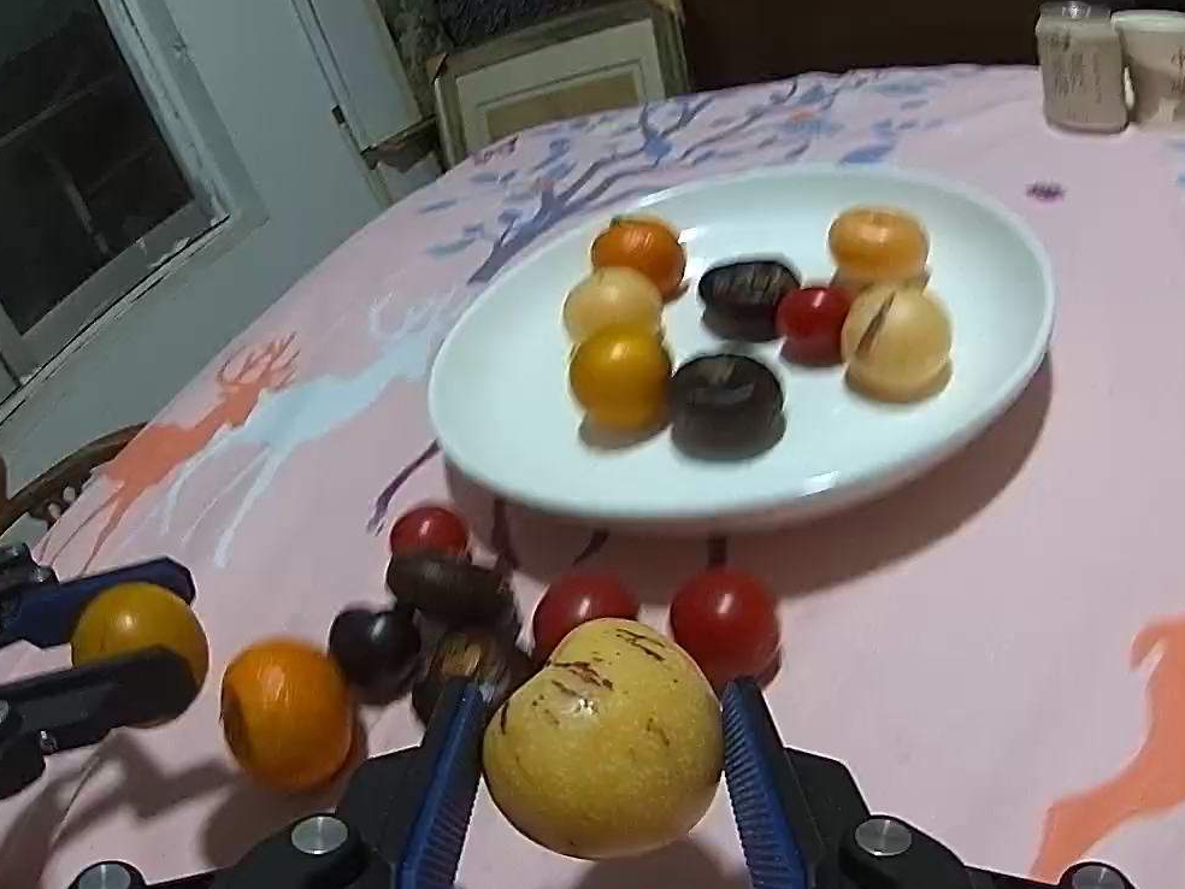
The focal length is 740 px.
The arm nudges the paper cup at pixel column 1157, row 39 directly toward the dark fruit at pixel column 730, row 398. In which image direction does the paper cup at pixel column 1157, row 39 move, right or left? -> left
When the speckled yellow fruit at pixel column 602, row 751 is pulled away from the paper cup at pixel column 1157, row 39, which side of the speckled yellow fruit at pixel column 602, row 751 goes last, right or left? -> right
